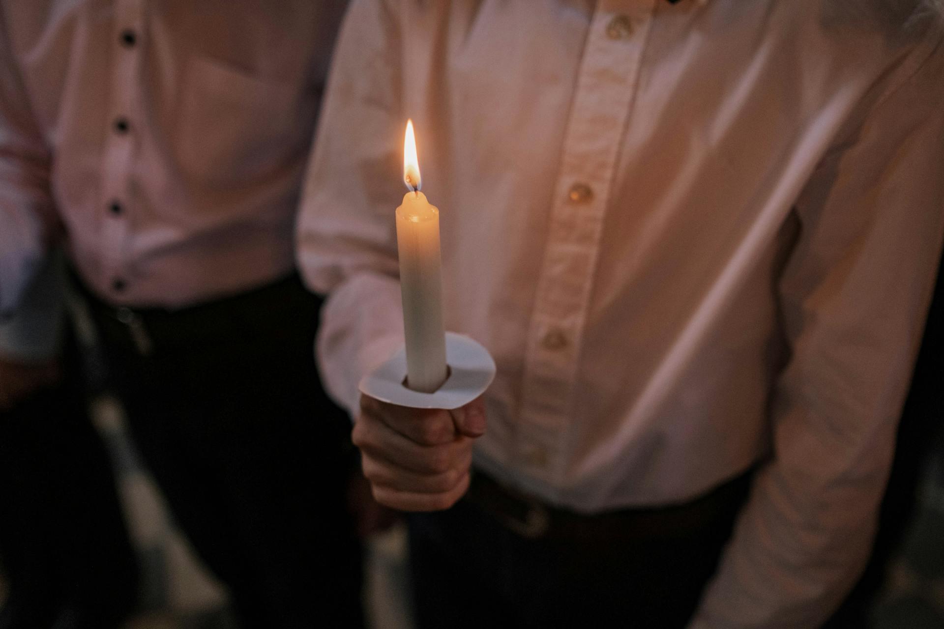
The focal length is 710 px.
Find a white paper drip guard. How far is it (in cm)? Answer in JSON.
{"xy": [451, 390], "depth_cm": 39.1}
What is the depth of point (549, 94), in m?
0.529
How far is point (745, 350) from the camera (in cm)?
58.5
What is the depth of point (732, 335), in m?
0.573
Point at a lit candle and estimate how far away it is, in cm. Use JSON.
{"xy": [419, 277], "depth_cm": 35.8}
